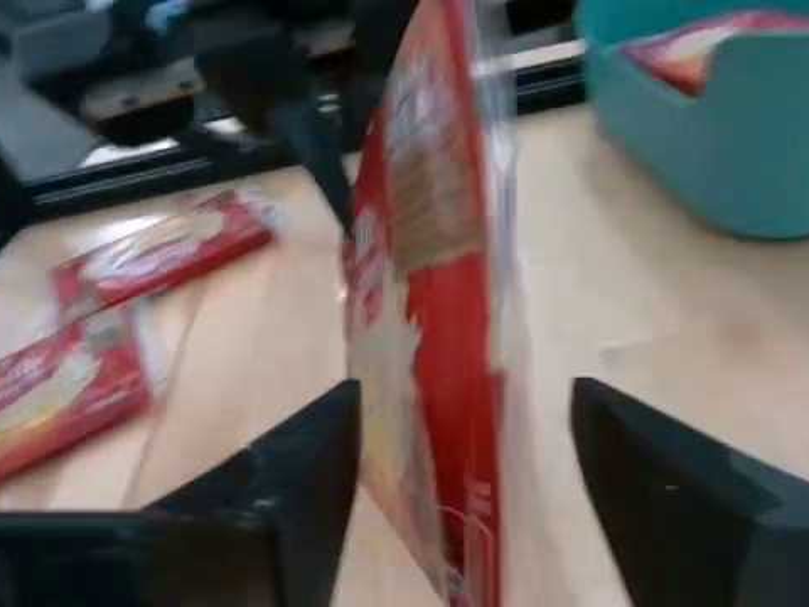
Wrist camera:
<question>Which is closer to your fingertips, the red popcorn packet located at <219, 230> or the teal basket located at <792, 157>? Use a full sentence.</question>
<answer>Relative to the fingertips, the closer of the red popcorn packet located at <219, 230> and the teal basket is the teal basket.</answer>
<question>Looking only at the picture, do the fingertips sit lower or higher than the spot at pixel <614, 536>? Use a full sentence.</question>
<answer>The fingertips are higher in the picture.</answer>
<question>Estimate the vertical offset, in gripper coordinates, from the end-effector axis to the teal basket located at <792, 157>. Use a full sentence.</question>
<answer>The TCP, moving up or down in the gripper's frame to center on the teal basket located at <792, 157>, needs to go 0.031 m up.</answer>
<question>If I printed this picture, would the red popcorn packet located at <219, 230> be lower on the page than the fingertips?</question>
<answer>No.</answer>
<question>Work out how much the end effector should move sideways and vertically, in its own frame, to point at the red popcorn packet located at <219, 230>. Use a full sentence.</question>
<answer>Aligning the claw with the red popcorn packet located at <219, 230> in gripper coordinates takes 0.161 m left and 0.037 m down.</answer>
